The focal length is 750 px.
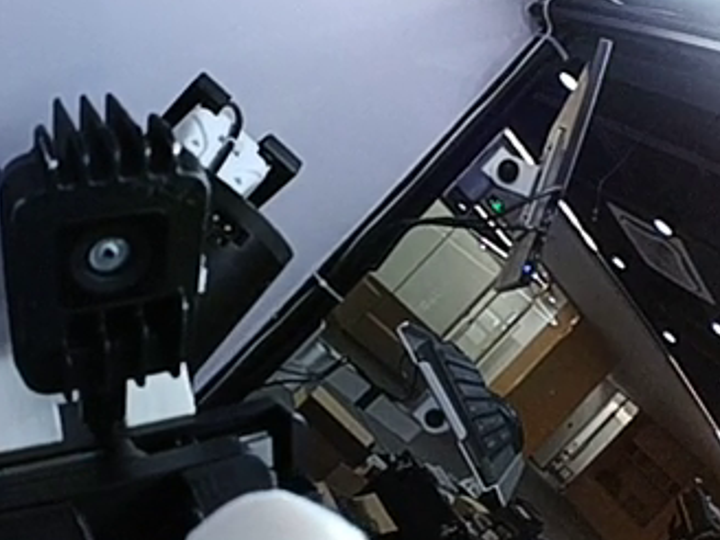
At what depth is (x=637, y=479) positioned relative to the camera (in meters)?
5.864

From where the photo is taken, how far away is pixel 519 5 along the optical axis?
0.735m

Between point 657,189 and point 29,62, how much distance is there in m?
5.040

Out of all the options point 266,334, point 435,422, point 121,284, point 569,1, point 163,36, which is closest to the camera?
point 121,284

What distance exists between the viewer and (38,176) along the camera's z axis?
0.117 meters

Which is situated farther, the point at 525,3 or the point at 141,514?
the point at 525,3

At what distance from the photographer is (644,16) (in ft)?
1.955

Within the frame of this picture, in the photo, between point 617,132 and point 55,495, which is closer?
point 55,495

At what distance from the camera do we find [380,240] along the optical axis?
766 millimetres

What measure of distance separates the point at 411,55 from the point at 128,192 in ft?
2.058

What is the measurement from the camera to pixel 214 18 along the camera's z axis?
2.080ft

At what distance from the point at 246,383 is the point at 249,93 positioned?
0.988 feet

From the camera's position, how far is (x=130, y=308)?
0.462 feet

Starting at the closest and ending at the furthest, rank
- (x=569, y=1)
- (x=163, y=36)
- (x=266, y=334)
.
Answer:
(x=163, y=36) < (x=569, y=1) < (x=266, y=334)

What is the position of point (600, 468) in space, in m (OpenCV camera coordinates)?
(2.005, 1.634, 5.903)

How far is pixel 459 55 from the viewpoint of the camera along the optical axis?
73.3 centimetres

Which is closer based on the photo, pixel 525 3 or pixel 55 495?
pixel 55 495

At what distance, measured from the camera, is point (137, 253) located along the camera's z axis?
13.5 cm

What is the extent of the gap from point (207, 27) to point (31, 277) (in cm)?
56.0

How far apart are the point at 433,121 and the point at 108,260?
649 millimetres

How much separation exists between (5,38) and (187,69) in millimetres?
165

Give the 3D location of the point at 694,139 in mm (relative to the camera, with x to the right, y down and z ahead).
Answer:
(2004, -739, 4149)

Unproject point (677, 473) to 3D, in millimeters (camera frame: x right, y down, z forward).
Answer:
(2712, 1718, 5889)
